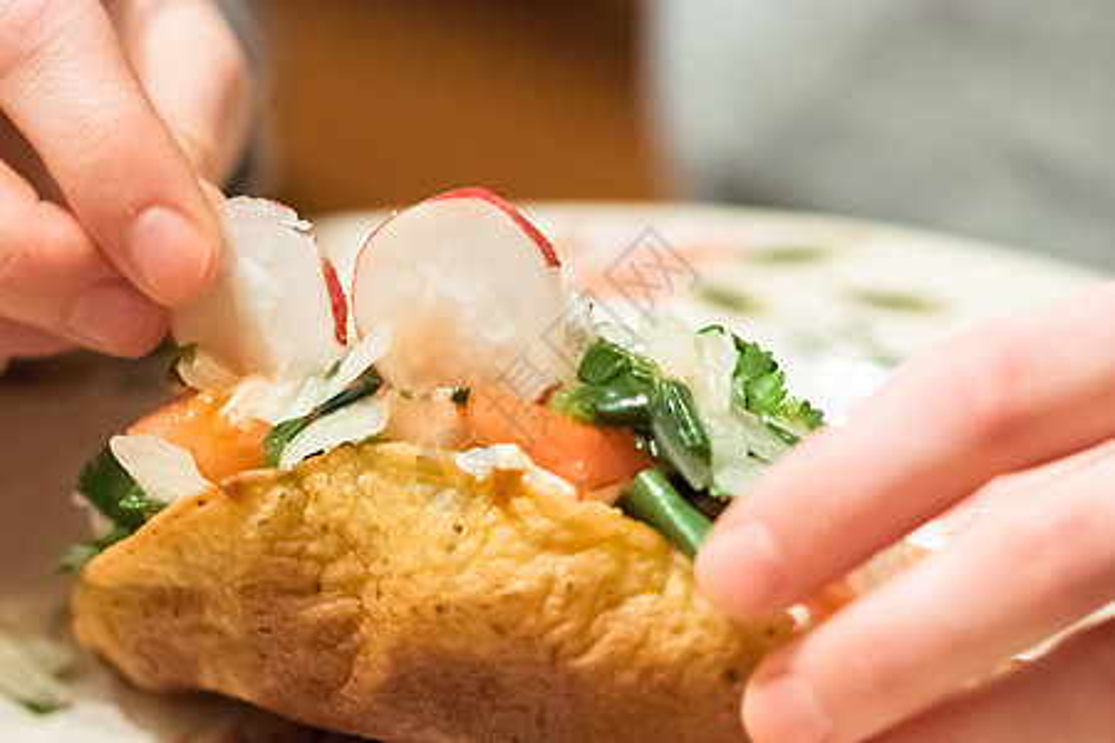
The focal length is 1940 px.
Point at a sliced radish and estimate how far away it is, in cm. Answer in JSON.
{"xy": [464, 298], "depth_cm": 29.1}
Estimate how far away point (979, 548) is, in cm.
25.3
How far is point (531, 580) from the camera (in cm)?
28.0
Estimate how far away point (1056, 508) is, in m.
0.255
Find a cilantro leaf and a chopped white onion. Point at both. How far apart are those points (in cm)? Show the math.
Cilantro leaf: pixel (110, 506), depth ≈ 33.5 cm
Chopped white onion: pixel (338, 429), depth ≈ 29.4 cm
Gap in the image plane ≈ 4.6 cm
Depth gap = 33.5 − 29.4 = 4.1 cm
Distance = √(gap in the image plane² + depth gap²) = √(4.6² + 4.1²) = 6.2 cm
